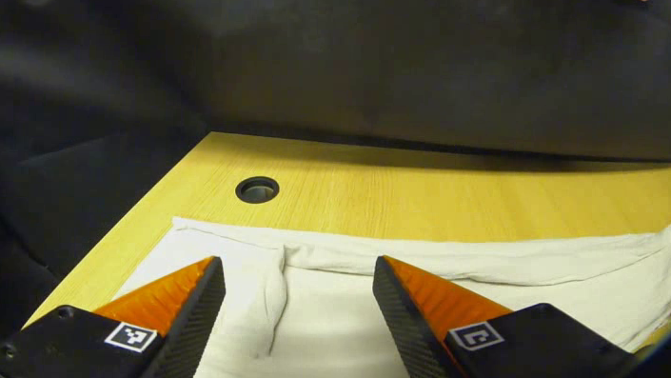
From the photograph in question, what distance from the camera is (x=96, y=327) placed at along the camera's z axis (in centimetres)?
6.4

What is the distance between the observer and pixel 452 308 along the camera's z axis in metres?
0.100

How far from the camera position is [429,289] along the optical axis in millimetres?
116

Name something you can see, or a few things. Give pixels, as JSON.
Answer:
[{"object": "wooden table", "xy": [417, 195]}]

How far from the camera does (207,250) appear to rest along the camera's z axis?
26.6 cm

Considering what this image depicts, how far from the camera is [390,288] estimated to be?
124 mm

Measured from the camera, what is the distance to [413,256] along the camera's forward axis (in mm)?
267

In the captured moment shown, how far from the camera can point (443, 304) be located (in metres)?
0.104

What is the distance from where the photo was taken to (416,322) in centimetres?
9.5
